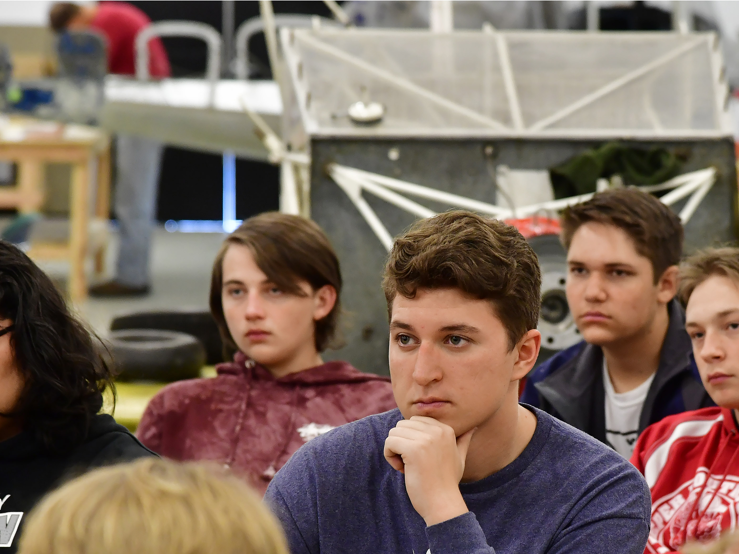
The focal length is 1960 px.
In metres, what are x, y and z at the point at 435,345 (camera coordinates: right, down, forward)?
(0.09, 0.09, 2.63)

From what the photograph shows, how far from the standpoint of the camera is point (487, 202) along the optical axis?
6.90m

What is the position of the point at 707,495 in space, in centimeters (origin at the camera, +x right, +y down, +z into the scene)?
(62, 40, 360)

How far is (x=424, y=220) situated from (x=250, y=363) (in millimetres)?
1984

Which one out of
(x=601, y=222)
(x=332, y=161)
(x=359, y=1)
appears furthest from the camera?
(x=359, y=1)

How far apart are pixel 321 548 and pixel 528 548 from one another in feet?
1.04

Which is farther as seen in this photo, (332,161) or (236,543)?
(332,161)

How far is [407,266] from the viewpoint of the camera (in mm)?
2640

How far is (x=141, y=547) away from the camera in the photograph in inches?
62.4

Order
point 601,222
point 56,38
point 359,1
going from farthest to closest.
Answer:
point 56,38 → point 359,1 → point 601,222

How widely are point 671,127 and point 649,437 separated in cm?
329

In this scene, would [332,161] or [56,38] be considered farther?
[56,38]

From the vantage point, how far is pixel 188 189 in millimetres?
24555

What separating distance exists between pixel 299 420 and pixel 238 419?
0.48ft

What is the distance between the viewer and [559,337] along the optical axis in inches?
223

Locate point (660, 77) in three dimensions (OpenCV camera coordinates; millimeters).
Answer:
(1122, -771, 7559)

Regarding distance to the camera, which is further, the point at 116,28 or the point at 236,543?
the point at 116,28

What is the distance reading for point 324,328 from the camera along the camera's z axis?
4864mm

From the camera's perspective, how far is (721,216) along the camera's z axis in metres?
6.91

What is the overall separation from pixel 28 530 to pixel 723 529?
1.99m

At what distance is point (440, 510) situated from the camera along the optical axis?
7.95 ft

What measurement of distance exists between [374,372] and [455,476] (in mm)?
4232

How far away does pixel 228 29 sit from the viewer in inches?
894
